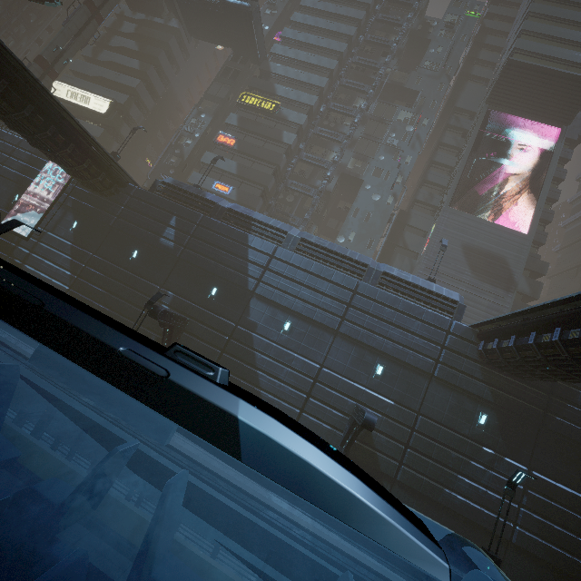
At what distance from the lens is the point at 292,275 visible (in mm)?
19188

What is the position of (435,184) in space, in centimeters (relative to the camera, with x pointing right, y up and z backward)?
(1791, 1308, -3594)

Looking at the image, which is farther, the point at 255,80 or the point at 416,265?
the point at 255,80

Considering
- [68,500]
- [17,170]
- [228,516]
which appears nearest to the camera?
[68,500]

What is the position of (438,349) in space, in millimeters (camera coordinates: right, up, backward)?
(8752, -3474, -17234)

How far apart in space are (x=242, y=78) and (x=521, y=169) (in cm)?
4253

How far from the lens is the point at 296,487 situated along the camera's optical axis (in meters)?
1.58

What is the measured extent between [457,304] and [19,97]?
26554 mm

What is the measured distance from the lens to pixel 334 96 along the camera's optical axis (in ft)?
127

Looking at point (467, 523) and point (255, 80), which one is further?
point (255, 80)

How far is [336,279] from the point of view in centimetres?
1888

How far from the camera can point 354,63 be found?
3766 centimetres

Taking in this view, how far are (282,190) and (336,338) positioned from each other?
23497mm

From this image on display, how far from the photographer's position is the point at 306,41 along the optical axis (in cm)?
3756

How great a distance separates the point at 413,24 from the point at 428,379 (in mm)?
49472

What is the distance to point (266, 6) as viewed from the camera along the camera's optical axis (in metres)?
42.0

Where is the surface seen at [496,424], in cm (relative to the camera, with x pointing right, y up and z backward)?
(1142, -744, -1614)

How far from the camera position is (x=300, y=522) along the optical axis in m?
11.6

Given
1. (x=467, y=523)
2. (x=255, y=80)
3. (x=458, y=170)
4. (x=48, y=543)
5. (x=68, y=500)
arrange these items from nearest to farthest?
(x=68, y=500), (x=48, y=543), (x=467, y=523), (x=458, y=170), (x=255, y=80)

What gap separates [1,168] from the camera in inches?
933

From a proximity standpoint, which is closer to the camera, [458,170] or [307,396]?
[307,396]

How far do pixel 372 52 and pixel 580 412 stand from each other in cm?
4680

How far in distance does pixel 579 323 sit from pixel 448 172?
104 feet
